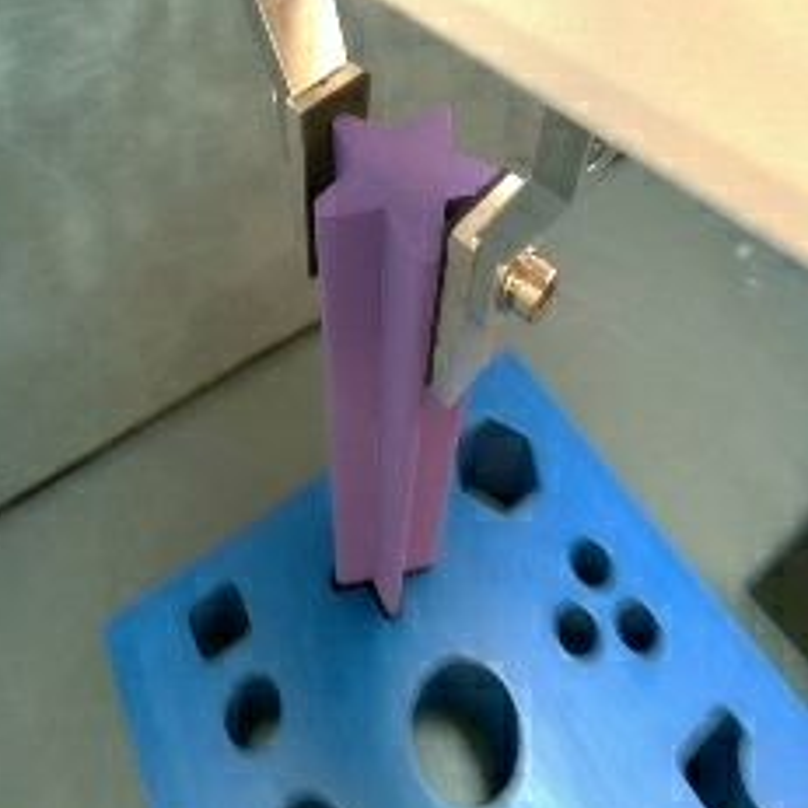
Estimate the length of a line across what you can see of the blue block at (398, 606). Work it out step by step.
True size ≈ 25.2 cm
Opposite edges: (131, 606), (718, 606)
Apparent size = 718 − 131 = 587 px
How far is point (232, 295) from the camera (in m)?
0.346
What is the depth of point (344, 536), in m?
0.203
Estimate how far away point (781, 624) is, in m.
0.280
